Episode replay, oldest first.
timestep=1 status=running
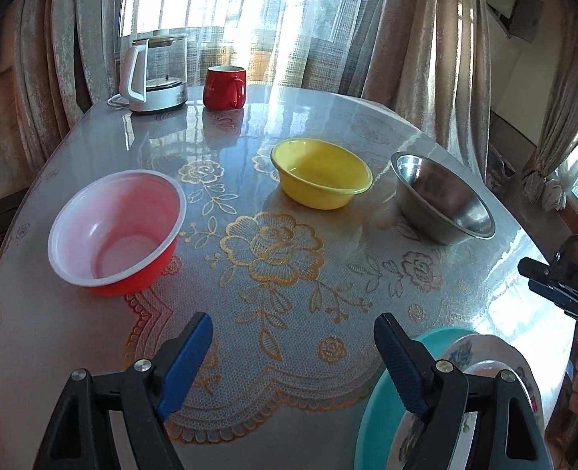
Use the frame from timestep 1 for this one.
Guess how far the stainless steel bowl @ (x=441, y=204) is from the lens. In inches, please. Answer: Somewhere near 12.5 inches.
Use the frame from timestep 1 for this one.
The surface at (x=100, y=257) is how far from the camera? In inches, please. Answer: The depth is 6.7 inches.
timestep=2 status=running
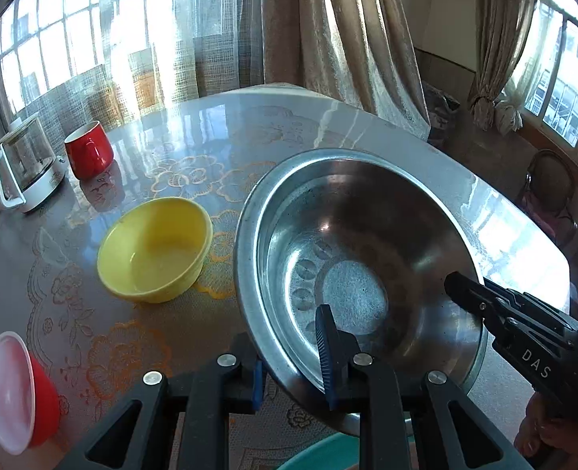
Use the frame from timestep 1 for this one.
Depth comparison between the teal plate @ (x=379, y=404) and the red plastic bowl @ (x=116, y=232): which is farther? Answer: The red plastic bowl is further.
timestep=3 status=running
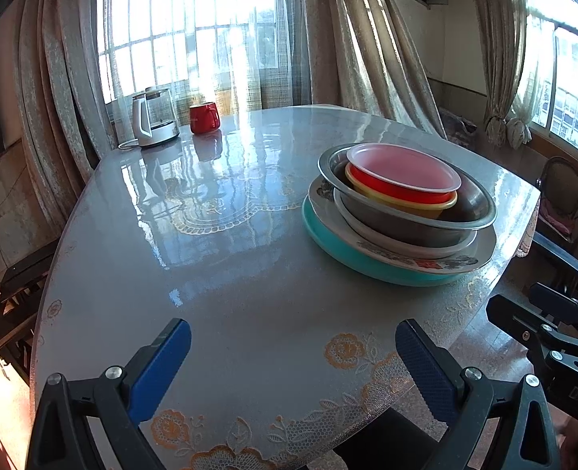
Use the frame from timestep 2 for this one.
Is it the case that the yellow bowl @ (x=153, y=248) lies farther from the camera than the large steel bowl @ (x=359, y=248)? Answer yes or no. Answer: Yes.
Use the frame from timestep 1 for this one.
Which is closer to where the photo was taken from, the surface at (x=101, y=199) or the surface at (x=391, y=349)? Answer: The surface at (x=391, y=349) is the nearer one.
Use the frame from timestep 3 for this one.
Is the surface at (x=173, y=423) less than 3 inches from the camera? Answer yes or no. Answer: No.
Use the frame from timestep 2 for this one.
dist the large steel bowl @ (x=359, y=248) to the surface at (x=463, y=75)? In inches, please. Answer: Looks like 88.1 inches.
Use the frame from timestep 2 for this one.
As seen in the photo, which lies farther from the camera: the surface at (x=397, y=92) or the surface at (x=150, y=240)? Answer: Looks like the surface at (x=397, y=92).
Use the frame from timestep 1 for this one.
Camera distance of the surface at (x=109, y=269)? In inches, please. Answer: 6.6 inches.
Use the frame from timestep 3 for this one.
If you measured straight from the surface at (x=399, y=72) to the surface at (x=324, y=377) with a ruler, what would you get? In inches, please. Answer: Best guess: 60.3 inches.
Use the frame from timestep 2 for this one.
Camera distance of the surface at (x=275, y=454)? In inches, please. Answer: Roughly 4.7 inches.
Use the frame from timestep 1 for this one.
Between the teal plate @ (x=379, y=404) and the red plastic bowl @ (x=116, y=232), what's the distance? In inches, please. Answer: ~9.9 inches
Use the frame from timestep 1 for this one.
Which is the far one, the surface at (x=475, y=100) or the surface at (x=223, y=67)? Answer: The surface at (x=475, y=100), it's more distant.
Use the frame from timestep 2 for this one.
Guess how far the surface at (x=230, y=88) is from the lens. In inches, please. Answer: Roughly 33.7 inches from the viewpoint.
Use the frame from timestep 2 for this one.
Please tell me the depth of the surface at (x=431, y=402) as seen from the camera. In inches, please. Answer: Estimated at 2.0 inches.
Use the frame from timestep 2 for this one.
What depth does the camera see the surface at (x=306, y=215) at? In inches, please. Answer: The camera is 6.5 inches from the surface at (x=306, y=215).
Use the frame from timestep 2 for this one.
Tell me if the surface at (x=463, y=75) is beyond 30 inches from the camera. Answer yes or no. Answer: Yes.
